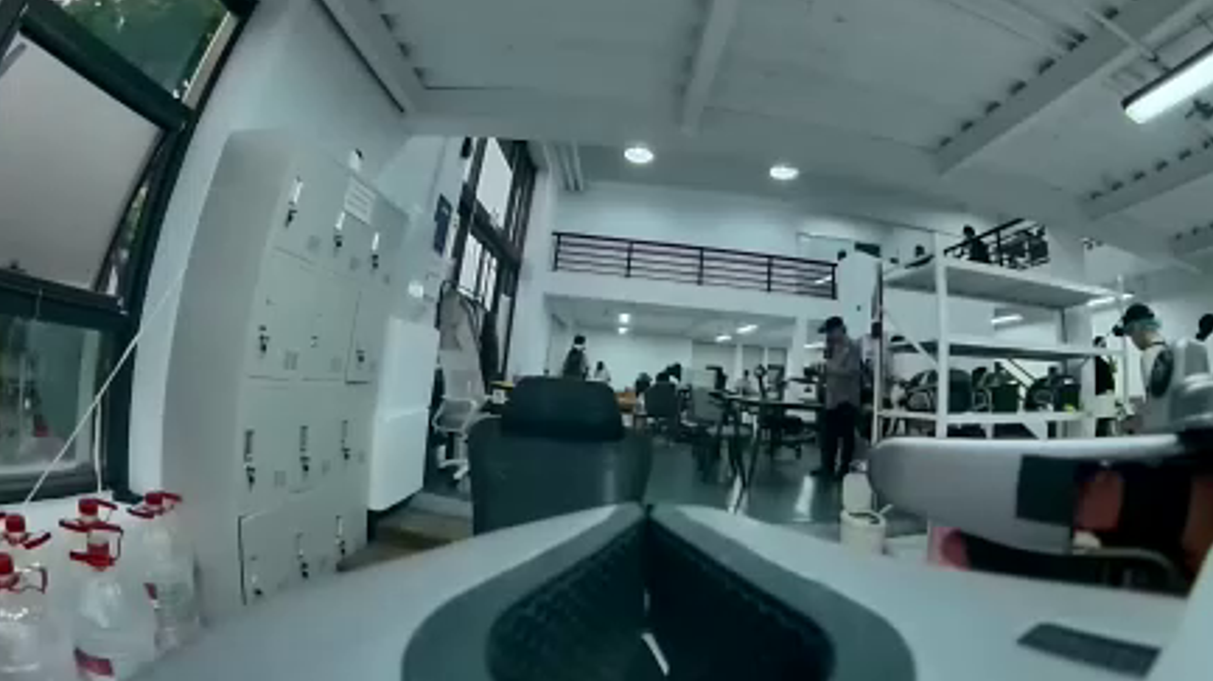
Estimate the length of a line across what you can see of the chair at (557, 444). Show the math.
Physical size ≈ 46.0 cm
Endpoints: (469, 461), (631, 430)
Size in pixels = √((631 - 469)² + (461 - 430)²) = 165 px
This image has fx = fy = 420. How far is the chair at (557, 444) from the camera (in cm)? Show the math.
Depth = focal length · physical size / size in pixels = 420 · 46.0 / 165 = 117.1 cm
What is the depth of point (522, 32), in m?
2.041
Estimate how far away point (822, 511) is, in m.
2.608
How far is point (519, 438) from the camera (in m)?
1.127
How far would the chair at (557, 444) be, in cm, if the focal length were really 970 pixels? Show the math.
Depth = focal length · physical size / size in pixels = 970 · 46.0 / 165 = 270.4 cm
